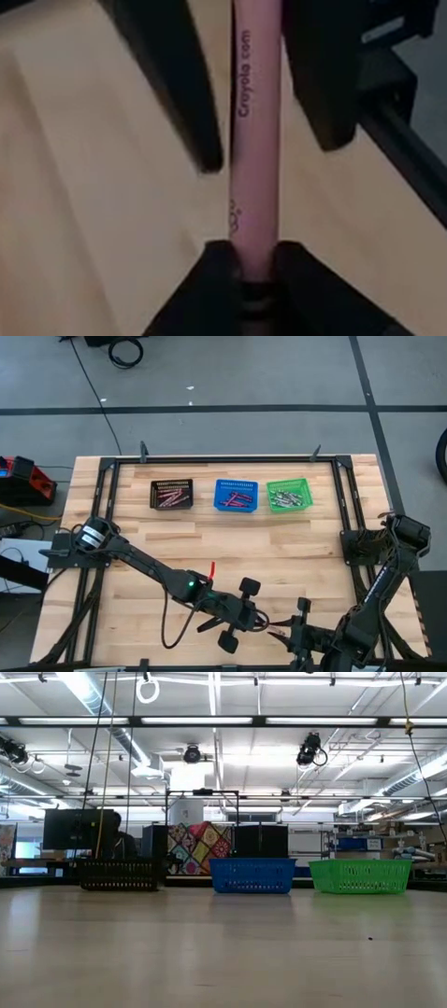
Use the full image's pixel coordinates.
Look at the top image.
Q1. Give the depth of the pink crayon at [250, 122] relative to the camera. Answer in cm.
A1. About 10.6 cm

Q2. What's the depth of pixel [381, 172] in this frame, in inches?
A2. About 12.1 in

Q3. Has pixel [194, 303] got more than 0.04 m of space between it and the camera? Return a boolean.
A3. True

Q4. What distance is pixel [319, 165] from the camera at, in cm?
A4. About 31.5 cm

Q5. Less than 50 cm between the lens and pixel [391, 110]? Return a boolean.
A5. True

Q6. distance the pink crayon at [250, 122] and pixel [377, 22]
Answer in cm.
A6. About 48.7 cm

